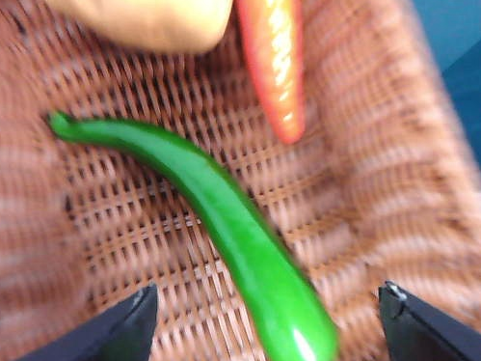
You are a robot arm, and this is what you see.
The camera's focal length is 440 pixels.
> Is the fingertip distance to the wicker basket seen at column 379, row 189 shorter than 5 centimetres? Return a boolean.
false
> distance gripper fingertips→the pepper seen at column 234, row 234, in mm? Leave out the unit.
64
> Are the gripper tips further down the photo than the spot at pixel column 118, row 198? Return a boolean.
true
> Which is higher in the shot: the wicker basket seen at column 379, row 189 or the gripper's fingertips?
the wicker basket seen at column 379, row 189
